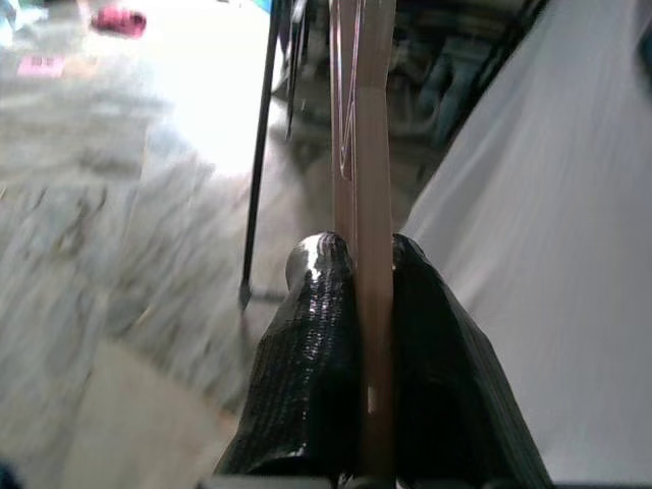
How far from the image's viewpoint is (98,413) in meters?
0.730

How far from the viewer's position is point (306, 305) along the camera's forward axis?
2.56 inches

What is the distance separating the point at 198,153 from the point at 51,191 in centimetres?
39.0

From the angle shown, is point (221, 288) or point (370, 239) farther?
point (221, 288)

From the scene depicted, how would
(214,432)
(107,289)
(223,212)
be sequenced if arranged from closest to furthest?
(214,432) < (107,289) < (223,212)

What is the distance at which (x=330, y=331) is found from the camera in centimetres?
6.0

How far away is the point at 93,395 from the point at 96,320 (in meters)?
0.152

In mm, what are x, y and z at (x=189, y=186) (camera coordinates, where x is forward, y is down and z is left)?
(1124, -145, 371)

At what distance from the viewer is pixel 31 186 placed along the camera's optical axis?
1.031 m

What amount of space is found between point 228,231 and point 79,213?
35.9cm

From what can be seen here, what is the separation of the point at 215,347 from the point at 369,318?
2.690 ft

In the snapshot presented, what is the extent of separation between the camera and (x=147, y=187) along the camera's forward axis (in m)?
1.094

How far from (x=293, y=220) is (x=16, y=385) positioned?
2.196 feet

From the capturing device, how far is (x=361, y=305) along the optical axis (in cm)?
6.8

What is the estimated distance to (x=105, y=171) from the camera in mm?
1111

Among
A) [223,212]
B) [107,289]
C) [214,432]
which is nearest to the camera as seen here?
[214,432]

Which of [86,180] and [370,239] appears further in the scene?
[86,180]

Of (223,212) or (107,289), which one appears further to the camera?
(223,212)

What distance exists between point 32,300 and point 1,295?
5.8cm

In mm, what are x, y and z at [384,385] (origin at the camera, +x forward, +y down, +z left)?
(63, 22, -9)

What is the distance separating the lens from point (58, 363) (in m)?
0.771

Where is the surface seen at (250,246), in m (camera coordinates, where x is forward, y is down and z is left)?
(0.815, 0.012, 0.150)

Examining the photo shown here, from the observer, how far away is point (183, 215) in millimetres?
1049
